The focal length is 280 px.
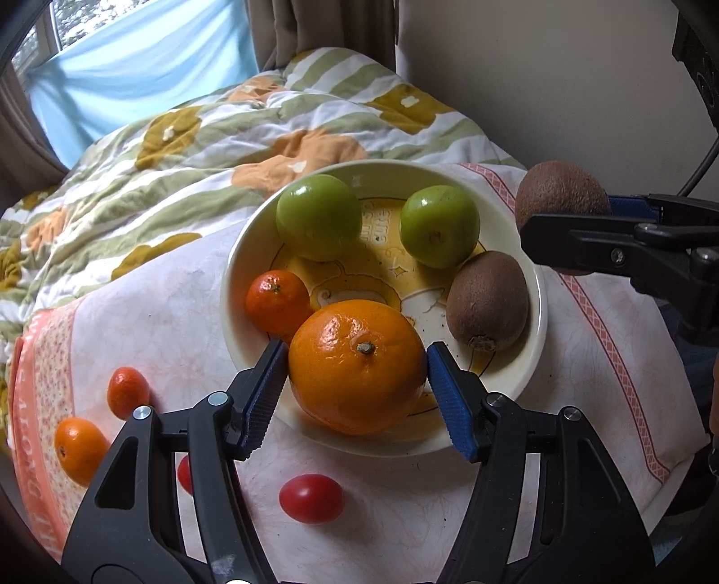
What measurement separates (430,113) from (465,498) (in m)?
0.713

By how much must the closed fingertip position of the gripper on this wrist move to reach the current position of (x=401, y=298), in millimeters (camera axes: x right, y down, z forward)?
(27, -19, 44)

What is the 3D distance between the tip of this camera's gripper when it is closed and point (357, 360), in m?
0.037

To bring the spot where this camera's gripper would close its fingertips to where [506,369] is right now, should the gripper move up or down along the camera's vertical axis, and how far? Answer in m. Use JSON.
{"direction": "down", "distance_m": 0.018}

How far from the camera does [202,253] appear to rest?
0.205 m

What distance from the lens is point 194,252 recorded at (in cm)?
20.7

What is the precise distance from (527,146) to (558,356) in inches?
29.34

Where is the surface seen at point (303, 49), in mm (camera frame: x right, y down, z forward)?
(-205, -832, 756)

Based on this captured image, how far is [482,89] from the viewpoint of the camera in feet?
2.244

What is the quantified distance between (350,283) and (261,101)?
808mm

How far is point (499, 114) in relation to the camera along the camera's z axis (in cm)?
68.1

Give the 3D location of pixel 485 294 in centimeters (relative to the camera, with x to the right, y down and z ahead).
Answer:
(6.7, 1.1, 13.5)

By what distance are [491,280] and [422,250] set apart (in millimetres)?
46

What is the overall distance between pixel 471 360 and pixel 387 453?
0.258ft

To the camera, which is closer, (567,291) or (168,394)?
(168,394)

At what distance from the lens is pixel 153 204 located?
49.9 cm

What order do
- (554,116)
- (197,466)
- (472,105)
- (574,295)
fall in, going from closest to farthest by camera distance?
(197,466)
(574,295)
(554,116)
(472,105)

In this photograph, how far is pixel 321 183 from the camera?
0.524 feet

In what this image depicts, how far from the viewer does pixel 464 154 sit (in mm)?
481

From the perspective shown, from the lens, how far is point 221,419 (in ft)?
0.208

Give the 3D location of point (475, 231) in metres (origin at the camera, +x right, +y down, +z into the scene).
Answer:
(0.070, -0.026, 0.155)

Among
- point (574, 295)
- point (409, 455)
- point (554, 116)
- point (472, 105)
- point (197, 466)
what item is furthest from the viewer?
point (472, 105)

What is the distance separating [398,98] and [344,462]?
0.797 m

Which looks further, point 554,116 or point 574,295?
point 554,116

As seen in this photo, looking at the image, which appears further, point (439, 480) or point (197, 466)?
point (439, 480)

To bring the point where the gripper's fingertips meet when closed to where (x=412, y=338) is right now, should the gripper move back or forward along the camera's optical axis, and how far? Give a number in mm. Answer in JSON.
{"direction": "back", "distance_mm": 25}

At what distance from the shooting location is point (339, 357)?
9.5cm
